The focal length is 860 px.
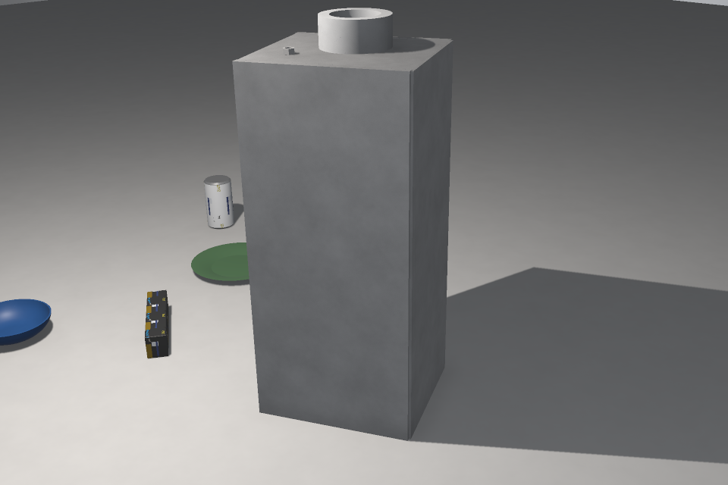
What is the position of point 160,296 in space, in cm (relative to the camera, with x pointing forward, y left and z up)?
(170.8, 40.4, -10.8)

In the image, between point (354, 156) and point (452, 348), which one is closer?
point (354, 156)

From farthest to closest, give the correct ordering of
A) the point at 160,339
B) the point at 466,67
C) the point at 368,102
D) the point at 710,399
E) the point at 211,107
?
the point at 466,67, the point at 211,107, the point at 160,339, the point at 710,399, the point at 368,102

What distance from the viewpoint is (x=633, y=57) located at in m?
3.921

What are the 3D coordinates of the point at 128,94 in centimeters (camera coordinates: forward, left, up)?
(343.8, 94.1, 59.3)

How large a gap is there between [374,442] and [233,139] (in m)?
1.705

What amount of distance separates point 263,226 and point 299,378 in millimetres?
260

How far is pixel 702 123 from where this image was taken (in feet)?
9.623

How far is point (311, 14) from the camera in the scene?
17.092ft

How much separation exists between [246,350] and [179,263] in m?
0.438

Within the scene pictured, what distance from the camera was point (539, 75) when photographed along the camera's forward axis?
142.90 inches

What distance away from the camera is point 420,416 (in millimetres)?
1392

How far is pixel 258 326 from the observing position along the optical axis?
134.9 centimetres

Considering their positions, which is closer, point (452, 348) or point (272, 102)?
point (272, 102)

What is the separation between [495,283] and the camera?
1.841 metres

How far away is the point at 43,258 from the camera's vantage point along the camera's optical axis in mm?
1993

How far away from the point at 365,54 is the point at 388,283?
1.073 feet
